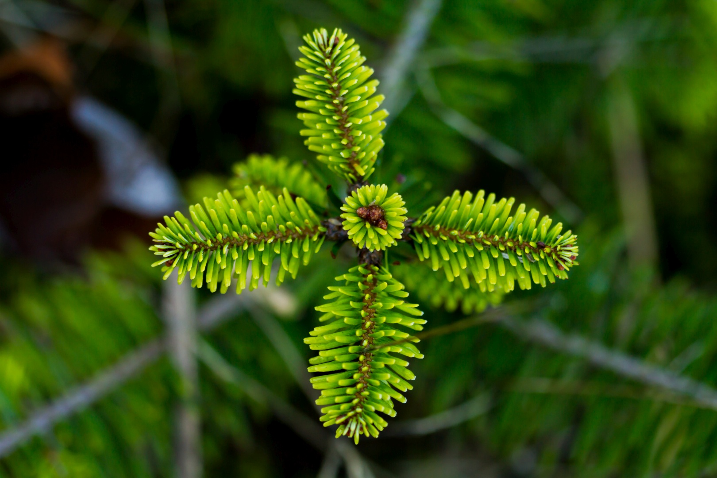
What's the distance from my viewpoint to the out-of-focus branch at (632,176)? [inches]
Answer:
14.3 inches
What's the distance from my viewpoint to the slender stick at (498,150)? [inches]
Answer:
11.1 inches
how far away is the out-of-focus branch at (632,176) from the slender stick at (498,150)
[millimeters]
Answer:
116 millimeters
